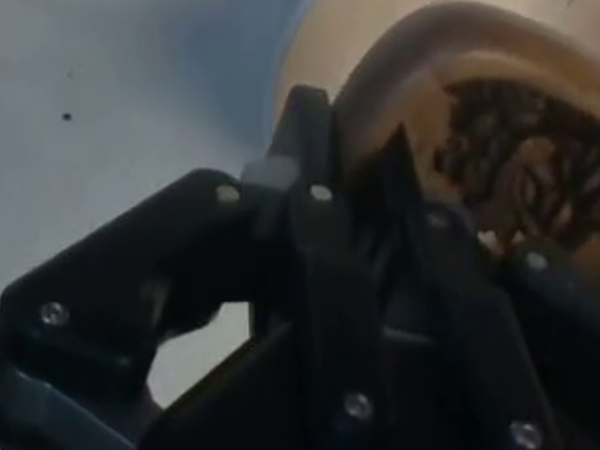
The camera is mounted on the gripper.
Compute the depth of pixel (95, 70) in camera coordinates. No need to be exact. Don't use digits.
thirty-eight centimetres
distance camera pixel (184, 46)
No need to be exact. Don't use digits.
thirty-eight centimetres
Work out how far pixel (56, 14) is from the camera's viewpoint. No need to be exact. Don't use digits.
thirty-seven centimetres
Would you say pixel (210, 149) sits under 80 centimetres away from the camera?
yes
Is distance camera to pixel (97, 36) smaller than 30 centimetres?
no
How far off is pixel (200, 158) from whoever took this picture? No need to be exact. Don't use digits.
thirty-nine centimetres
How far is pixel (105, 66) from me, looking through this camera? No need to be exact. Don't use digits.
thirty-eight centimetres
